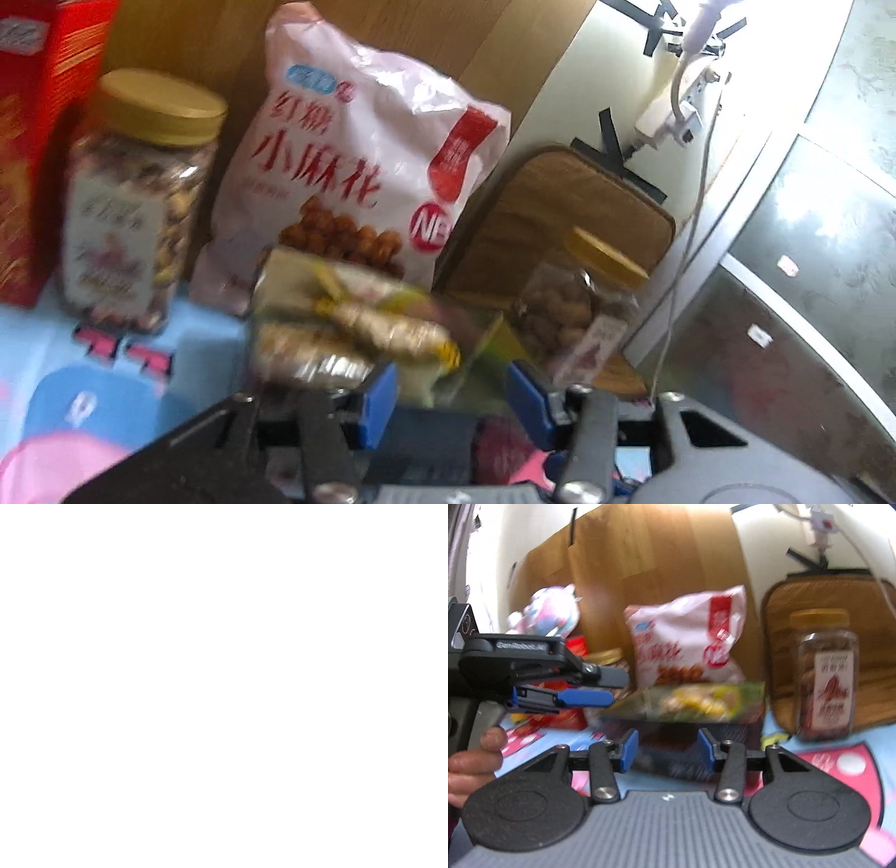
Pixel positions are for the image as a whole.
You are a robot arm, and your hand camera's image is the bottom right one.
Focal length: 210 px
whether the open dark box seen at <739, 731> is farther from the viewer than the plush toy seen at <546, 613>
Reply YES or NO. NO
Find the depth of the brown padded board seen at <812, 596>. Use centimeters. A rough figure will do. 29 centimeters
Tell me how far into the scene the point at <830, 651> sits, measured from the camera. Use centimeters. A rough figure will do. 19 centimeters
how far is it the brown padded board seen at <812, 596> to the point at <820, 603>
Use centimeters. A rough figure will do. 2 centimeters
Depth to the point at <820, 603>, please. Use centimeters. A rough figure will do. 29 centimeters
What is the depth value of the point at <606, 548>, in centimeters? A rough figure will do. 40 centimeters
